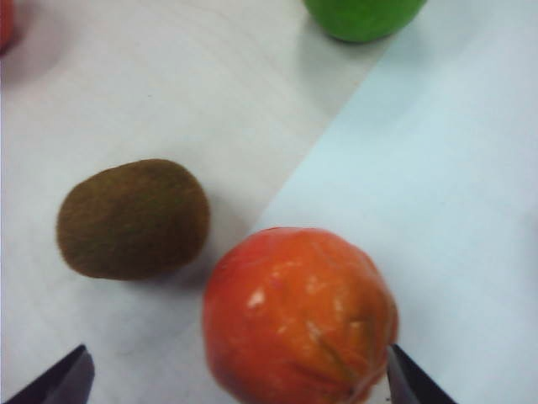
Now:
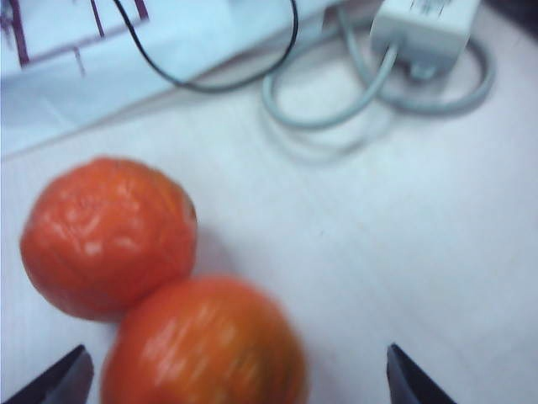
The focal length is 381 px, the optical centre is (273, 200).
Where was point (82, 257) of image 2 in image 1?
out of view
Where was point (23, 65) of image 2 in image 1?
out of view
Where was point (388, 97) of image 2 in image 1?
out of view
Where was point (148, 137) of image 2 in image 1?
out of view
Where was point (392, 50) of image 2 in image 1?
out of view
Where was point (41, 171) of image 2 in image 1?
out of view
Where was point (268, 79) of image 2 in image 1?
out of view
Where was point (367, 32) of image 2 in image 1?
out of view
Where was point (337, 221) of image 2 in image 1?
out of view
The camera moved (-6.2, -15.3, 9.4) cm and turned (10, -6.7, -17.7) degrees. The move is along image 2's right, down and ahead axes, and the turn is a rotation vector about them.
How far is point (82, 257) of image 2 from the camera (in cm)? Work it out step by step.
Match in image 1: out of view, so can't triangulate
Depth ≈ 14.7 cm
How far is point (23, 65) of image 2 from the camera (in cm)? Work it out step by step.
Match in image 1: out of view, so can't triangulate
Depth ≈ 26.4 cm
